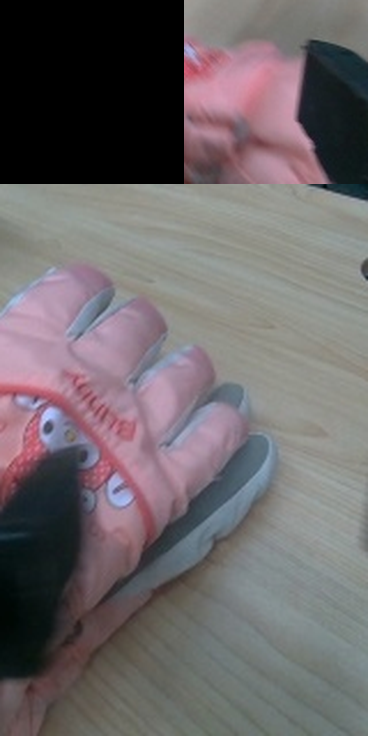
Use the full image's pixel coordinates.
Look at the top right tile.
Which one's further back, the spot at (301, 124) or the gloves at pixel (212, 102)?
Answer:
The gloves at pixel (212, 102)
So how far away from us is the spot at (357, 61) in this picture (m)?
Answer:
About 0.098 meters
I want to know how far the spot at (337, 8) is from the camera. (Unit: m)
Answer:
About 0.359 meters
